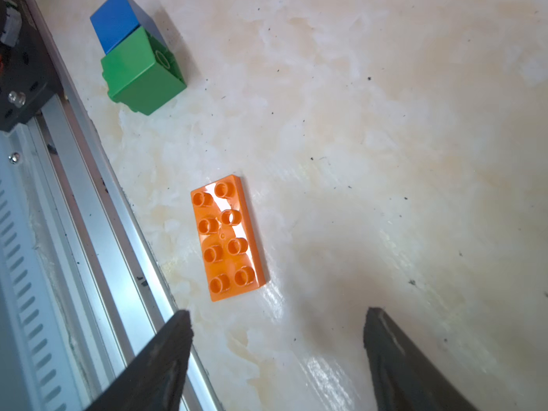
(1) In gripper-forward terms, how far away is the orange brick at [233, 266] from the tips? I need it in centimetres. No need to be exact. Say it as you would aloud.
Solution: five centimetres
(2) For alignment with the blue lego brick at [118, 17], what lateral step should the arm take? I need it in centimetres. No need to be exact. Say it as you would aloud.
Solution: eleven centimetres to the left
(3) Robot, how far up or down in your own frame do you need to shift to line up with the blue lego brick at [118, 17]? I need it in centimetres. No need to be exact. Say it as you would aloud.
Solution: ten centimetres up
(4) i need the depth for the blue lego brick at [118, 17]
I need it in centimetres. No need to be exact. Say it as you would aloud.
Solution: eighteen centimetres
(5) Is the orange brick at [233, 266] located on the left relative to the gripper in this image? Write 1 for yes and 0 for no.
Solution: 1
